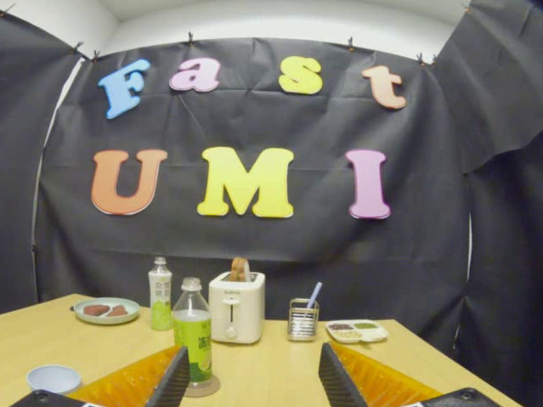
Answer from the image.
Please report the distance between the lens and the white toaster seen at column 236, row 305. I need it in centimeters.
56.9 cm.
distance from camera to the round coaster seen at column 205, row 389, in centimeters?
32.7 cm.
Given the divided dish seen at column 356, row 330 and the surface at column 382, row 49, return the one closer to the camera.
The divided dish seen at column 356, row 330.
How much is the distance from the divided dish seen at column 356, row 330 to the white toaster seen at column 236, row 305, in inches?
12.5 in.
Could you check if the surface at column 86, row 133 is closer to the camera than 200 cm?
Yes.
